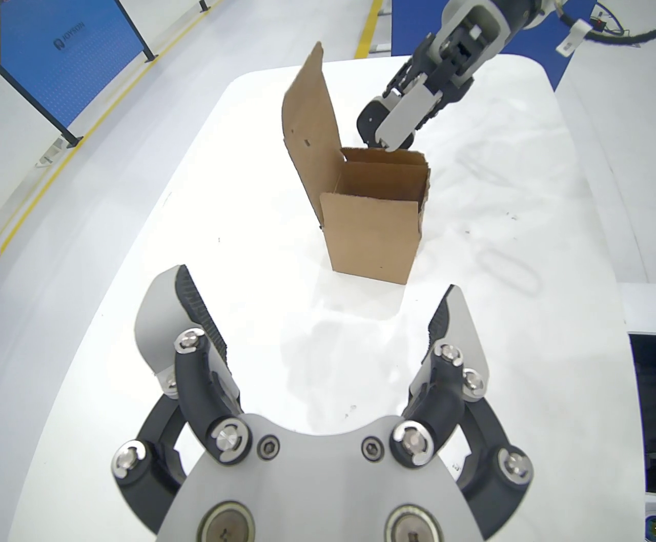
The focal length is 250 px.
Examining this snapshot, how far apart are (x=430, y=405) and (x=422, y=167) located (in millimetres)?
204

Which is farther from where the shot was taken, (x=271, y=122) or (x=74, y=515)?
(x=271, y=122)

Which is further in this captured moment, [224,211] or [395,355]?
[224,211]

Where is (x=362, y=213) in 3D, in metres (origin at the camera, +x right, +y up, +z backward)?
(0.035, 0.051, -0.196)

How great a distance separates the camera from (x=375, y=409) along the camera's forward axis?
0.21 meters

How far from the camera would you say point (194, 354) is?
0.270 feet

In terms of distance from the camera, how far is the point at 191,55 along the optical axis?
2.34 m

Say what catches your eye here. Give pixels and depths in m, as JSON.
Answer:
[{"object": "carton", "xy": [375, 231], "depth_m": 0.206}]

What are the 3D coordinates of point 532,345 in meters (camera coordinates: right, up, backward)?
(0.191, -0.060, -0.211)

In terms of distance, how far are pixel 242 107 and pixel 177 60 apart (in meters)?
2.98

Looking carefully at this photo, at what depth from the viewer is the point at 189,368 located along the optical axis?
0.08 m

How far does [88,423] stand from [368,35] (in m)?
2.78

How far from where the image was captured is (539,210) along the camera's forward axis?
0.26 m

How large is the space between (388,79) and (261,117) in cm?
23.5

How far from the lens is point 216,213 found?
353 millimetres

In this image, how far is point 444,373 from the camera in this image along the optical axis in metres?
0.08

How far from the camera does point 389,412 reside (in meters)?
0.21

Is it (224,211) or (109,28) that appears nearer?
(224,211)
